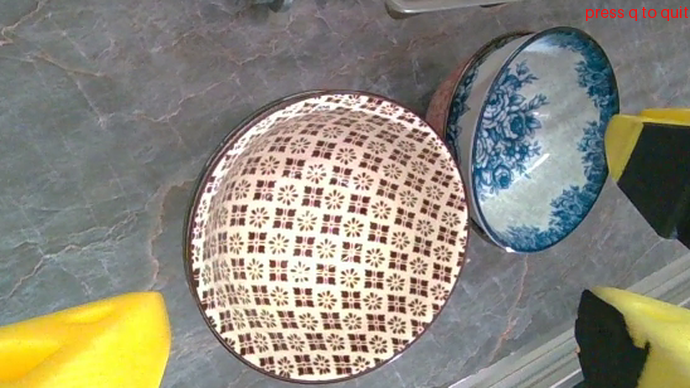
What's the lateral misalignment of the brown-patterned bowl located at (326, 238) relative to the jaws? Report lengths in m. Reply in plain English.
The lateral offset of the brown-patterned bowl located at (326, 238) from the gripper fingertips is 0.022 m to the left.
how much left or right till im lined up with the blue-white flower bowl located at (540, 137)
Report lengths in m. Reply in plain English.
Measured sideways from the fingers, the position of the blue-white flower bowl located at (540, 137) is 0.101 m to the right.
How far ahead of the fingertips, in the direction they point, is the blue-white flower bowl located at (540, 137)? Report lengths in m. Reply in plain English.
Along the gripper's pointing direction, the blue-white flower bowl located at (540, 137) lies ahead of the fingertips by 0.196 m.
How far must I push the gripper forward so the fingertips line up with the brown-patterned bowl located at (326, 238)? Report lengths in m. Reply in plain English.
The remaining forward travel before the fingers are even with the brown-patterned bowl located at (326, 238) is 0.128 m.
